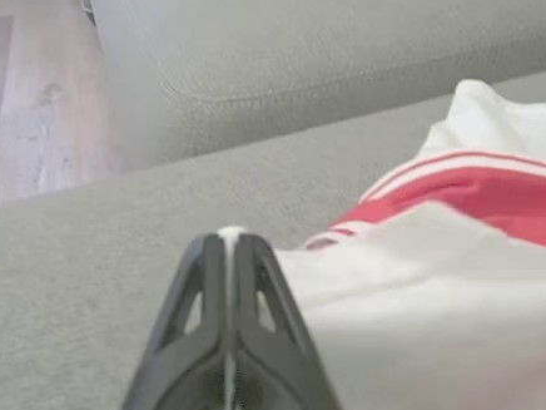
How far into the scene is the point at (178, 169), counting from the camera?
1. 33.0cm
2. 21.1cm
1
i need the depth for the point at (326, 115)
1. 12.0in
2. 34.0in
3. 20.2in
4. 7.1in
3
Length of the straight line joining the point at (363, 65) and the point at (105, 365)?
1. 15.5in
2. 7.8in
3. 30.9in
1
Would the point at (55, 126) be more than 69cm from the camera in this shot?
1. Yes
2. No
1
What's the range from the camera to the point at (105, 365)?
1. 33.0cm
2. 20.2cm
2
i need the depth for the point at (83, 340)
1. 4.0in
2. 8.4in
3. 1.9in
2
